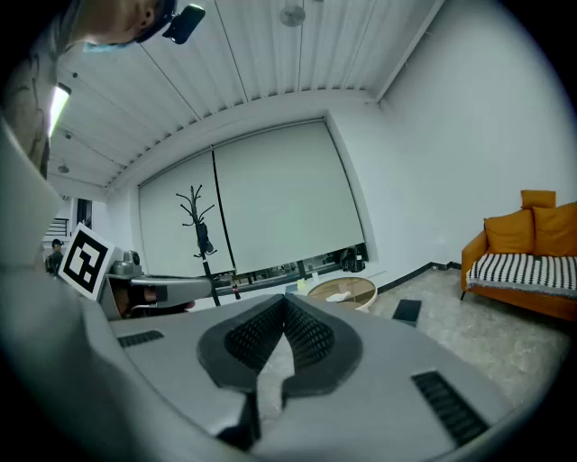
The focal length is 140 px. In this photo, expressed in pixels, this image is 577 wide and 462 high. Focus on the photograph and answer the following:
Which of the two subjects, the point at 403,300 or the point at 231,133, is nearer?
the point at 403,300

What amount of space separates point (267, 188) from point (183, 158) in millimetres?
1581

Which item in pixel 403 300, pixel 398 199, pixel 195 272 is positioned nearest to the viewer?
pixel 403 300

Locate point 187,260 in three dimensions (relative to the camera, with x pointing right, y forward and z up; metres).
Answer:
(-1.438, 1.703, -0.460)

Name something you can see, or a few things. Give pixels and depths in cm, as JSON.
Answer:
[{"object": "trash", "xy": [341, 295], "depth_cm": 96.7}, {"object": "coat stand", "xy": [201, 235], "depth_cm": 115.6}]

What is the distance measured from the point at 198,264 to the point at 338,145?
2552mm

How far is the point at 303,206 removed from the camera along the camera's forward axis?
168.1 cm

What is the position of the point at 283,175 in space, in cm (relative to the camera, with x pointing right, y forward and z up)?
(-4.8, 170.5, 69.0)

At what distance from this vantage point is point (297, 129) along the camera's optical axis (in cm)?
172.8

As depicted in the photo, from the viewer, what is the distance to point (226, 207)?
1718 mm

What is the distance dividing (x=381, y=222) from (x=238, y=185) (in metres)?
1.872

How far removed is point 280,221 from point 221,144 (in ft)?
4.866

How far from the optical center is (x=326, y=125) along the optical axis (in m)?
1.716

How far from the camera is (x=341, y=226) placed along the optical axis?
165.6 cm

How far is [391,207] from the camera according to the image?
1.445m

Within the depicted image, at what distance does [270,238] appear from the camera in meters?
1.681

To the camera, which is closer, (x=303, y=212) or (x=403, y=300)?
(x=403, y=300)

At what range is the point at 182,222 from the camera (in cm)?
173.5
